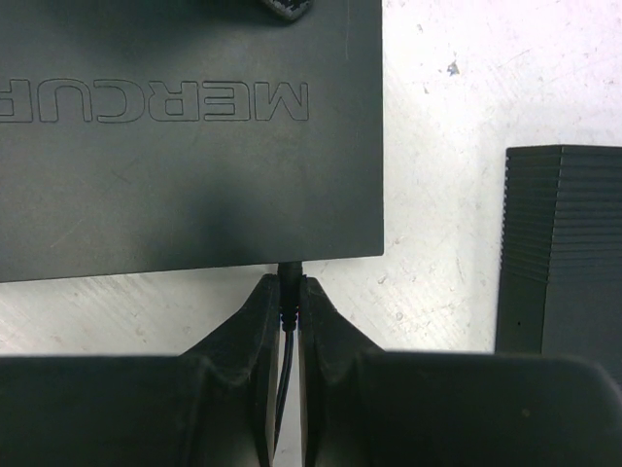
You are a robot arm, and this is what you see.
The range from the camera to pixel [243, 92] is thirteen centimetres.
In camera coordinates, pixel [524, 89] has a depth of seventeen centimetres.
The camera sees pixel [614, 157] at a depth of sixteen centimetres.
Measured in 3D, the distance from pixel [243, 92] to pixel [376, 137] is four centimetres.
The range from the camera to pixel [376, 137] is fourteen centimetres.
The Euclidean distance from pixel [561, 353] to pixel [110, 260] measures sixteen centimetres.
